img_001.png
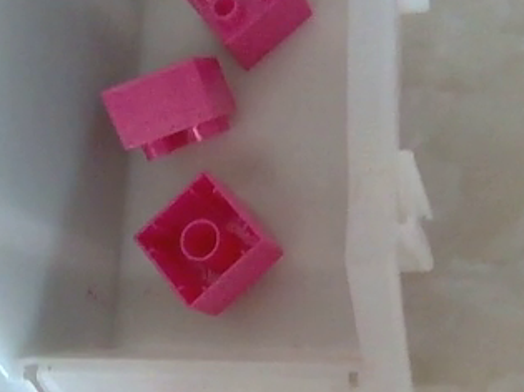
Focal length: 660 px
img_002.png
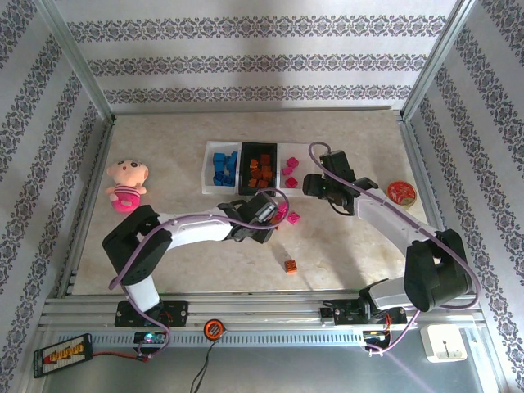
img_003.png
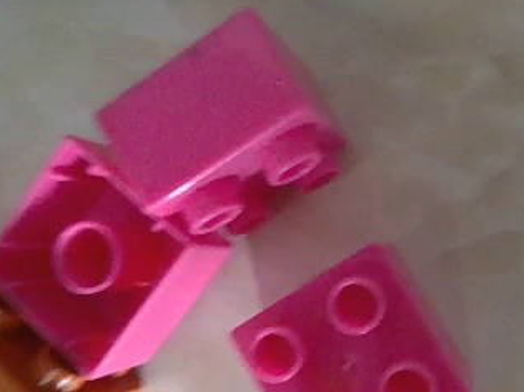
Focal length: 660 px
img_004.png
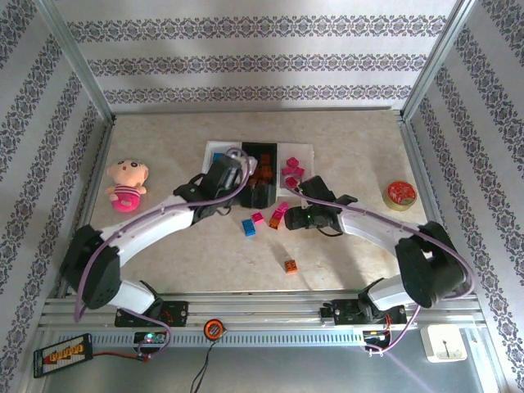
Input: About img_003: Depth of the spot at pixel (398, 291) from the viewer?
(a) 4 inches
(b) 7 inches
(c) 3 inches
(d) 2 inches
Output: (a) 4 inches
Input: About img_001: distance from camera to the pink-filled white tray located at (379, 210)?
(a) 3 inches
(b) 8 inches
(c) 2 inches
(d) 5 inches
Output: (d) 5 inches
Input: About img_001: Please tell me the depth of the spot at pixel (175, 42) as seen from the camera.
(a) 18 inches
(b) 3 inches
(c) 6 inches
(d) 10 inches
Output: (d) 10 inches
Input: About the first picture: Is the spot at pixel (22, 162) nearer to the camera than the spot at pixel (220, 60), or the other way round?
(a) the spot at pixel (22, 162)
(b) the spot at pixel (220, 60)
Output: (a) the spot at pixel (22, 162)
